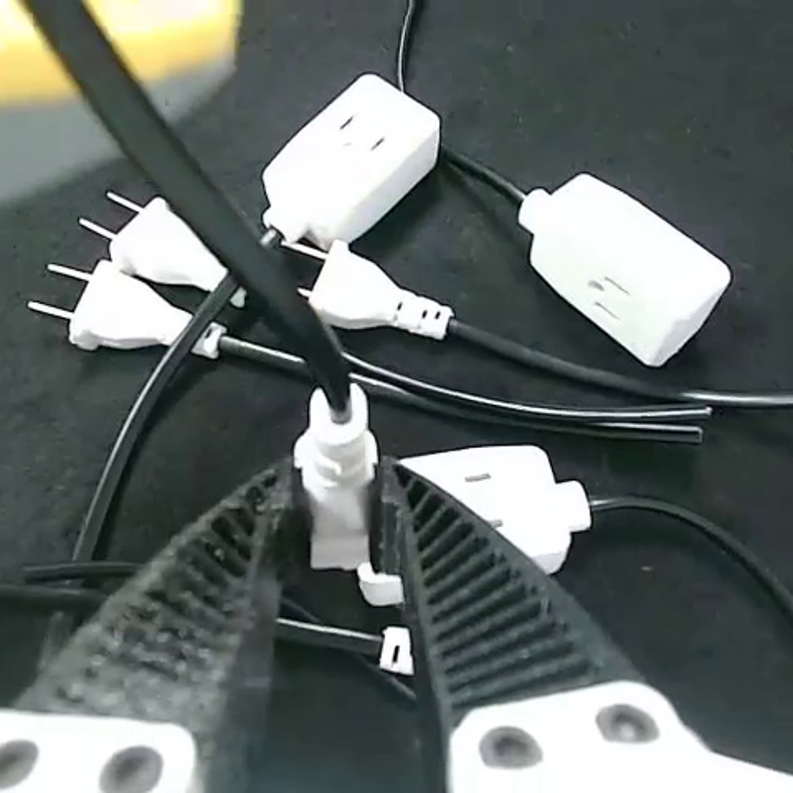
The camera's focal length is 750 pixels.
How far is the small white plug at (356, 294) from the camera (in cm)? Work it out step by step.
Real size: about 3.1 cm
Endpoints: (321, 273), (419, 334)
Size in the image = sqrt((419 - 321)^2 + (334 - 273)^2) = 115 px
Distance = focal length * real size / size in the image = 750 * 3.1 / 115 = 20.2 cm
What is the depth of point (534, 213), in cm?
20.3
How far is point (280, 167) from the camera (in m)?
0.21
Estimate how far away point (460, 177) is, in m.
0.23
